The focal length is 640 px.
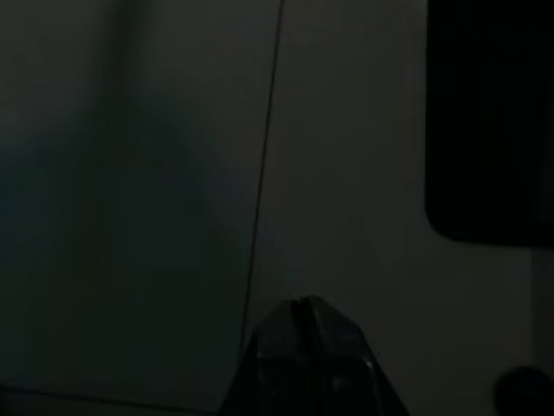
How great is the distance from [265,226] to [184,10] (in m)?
0.333

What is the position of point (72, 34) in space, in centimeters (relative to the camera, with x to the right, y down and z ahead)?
(-27.7, -23.5, 86.2)

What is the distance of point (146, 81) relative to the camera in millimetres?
837

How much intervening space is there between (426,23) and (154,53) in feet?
1.182

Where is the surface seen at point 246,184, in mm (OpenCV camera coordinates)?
(-37, -27, 776)

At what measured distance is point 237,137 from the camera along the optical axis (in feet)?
2.631

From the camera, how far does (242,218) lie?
759mm

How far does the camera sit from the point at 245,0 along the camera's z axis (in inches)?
34.53

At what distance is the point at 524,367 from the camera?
0.686m

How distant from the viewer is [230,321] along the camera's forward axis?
70.9cm

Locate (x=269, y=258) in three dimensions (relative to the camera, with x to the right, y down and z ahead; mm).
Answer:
(-9, 59, 738)

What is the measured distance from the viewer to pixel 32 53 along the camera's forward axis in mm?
852

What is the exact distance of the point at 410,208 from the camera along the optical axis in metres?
0.757

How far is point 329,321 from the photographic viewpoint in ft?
0.308
